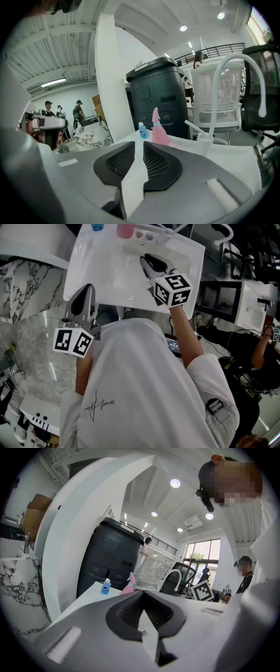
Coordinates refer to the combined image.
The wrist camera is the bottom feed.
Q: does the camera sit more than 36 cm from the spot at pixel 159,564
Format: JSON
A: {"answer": true}
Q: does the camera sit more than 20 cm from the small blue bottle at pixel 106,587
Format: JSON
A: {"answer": true}
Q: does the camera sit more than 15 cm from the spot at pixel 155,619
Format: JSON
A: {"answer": false}
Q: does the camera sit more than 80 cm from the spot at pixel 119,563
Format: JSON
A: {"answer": false}
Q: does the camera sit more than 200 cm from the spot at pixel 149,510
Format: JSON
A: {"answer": true}
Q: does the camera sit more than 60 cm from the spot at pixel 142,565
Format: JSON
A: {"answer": true}
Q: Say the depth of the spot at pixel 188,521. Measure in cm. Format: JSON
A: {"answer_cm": 419.6}
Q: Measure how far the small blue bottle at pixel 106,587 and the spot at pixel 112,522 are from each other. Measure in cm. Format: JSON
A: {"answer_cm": 49.8}
